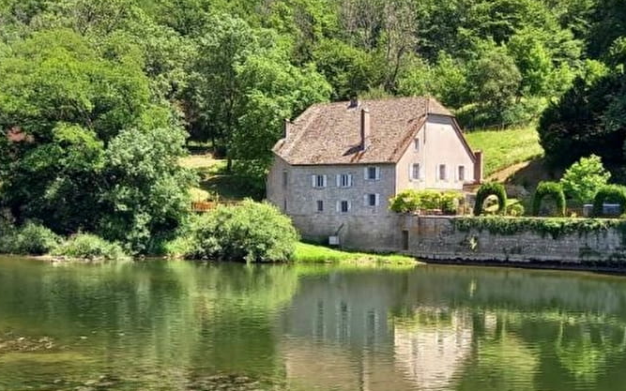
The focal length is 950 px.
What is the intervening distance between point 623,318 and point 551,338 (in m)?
5.96

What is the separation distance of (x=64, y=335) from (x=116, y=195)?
31.2 m

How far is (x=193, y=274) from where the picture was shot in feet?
177

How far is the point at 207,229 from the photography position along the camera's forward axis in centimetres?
6261

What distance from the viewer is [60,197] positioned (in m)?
68.1

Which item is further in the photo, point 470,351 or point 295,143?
point 295,143

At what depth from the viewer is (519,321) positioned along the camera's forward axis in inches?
1459

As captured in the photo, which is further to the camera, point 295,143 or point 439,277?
point 295,143

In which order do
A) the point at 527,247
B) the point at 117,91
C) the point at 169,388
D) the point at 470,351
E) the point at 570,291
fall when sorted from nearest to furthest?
the point at 169,388 < the point at 470,351 < the point at 570,291 < the point at 527,247 < the point at 117,91

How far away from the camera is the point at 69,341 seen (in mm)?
32521

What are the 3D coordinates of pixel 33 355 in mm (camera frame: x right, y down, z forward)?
(-8774, 5078, 30176)

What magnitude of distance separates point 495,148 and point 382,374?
50482 mm

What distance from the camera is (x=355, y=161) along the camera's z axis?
65842mm

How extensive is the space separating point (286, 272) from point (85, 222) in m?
18.8

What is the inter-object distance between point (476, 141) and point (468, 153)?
8577mm

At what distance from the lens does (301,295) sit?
148 feet

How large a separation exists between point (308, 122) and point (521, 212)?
66.5 ft

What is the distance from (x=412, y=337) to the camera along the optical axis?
33.7 meters

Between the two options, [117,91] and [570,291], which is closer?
[570,291]

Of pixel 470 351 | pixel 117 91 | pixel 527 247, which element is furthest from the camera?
pixel 117 91

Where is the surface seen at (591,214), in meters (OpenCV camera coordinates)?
(16.94, 1.12, 56.75)

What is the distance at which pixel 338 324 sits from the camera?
36.4m

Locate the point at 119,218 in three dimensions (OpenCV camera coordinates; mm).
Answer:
(-13007, 1672, 65339)
